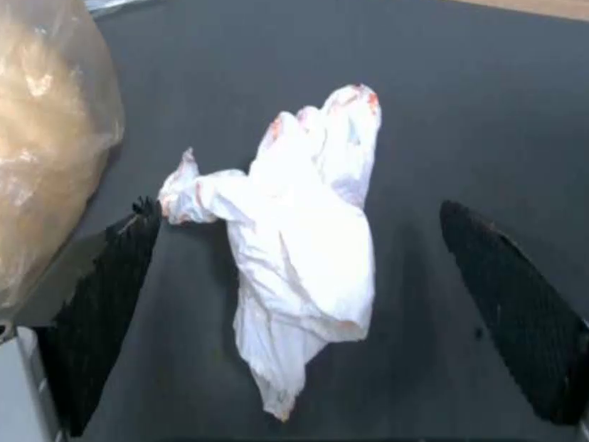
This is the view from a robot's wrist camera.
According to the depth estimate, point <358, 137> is 11 centimetres from the camera.
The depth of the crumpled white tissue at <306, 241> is 9 centimetres.
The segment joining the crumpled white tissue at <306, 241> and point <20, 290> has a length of 9 centimetres.
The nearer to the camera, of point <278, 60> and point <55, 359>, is point <55, 359>.
